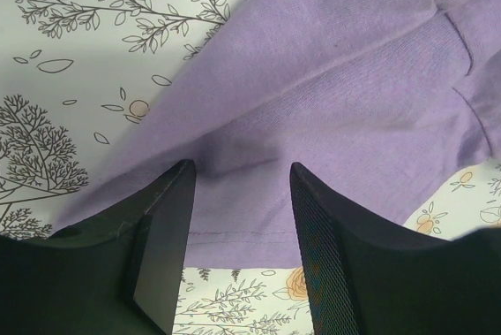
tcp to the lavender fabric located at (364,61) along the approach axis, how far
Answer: 28 millimeters
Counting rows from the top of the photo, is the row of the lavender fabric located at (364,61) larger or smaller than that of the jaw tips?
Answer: smaller
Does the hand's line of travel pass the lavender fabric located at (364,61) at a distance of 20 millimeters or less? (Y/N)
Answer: N
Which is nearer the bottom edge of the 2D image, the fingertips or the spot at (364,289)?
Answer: the spot at (364,289)
